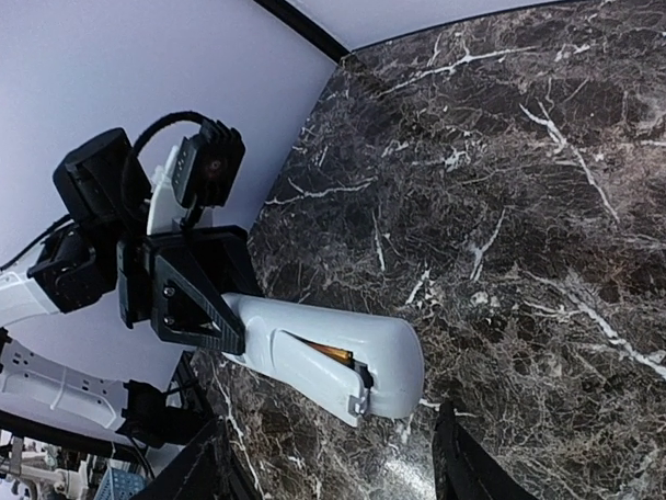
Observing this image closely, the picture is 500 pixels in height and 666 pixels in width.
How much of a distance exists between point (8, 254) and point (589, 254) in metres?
0.805

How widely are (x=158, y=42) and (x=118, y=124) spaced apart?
0.550 ft

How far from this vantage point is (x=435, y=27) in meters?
0.511

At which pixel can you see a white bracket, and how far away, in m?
(163,202), 0.232 m

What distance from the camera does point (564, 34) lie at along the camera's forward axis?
1.030 ft

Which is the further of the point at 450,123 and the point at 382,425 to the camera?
the point at 450,123

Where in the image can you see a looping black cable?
[175,115]

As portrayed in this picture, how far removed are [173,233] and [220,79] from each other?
515 mm

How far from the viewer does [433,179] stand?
39.4cm

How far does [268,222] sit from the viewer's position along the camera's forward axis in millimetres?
650

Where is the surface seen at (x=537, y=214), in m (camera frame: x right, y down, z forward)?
(0.173, -0.030, 0.286)

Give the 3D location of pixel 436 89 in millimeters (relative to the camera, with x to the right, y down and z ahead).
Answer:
(135, -209, 447)

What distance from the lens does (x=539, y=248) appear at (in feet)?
0.900

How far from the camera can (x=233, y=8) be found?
617 mm

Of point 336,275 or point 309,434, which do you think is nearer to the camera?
point 309,434

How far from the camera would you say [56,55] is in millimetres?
465

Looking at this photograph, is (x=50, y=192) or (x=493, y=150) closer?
(x=493, y=150)

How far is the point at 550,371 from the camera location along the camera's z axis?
0.231 metres

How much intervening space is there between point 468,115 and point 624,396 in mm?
324
